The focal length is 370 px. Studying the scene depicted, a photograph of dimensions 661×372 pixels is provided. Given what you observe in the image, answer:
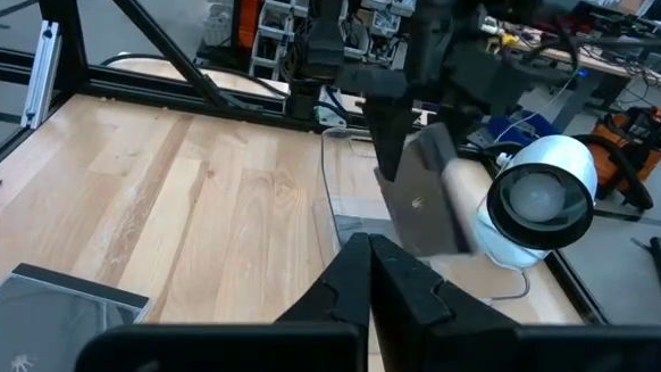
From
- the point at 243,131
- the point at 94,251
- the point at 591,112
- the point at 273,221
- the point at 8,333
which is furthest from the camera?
the point at 591,112

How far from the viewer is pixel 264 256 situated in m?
0.418

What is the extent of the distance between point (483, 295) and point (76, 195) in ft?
1.636

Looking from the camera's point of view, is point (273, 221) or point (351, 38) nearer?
point (273, 221)

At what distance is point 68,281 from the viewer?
0.341 meters

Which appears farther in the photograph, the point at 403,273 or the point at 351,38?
the point at 351,38

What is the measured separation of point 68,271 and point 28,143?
0.739ft

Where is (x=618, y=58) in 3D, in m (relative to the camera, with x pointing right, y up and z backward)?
(1.963, 0.866, -2.470)

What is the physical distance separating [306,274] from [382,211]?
168 mm

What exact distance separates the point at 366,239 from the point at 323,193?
1.404 feet

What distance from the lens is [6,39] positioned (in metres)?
2.146

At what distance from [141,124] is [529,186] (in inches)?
21.50

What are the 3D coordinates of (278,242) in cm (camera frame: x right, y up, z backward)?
(-6.2, -6.8, -44.0)

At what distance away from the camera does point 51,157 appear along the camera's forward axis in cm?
46.0

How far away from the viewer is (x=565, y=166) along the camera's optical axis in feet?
1.303

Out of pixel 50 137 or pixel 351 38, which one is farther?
pixel 351 38

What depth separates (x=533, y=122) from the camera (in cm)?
273.0

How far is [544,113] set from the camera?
309.9 centimetres

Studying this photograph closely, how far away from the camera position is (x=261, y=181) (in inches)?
20.38

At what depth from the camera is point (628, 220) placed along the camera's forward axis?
7.881 ft

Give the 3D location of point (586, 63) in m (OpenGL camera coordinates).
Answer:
(1.537, 0.735, -2.177)

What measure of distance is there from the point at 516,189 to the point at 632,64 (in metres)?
2.855

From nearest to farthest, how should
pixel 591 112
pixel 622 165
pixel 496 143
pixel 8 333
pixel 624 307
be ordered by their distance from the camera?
pixel 8 333 → pixel 496 143 → pixel 624 307 → pixel 622 165 → pixel 591 112
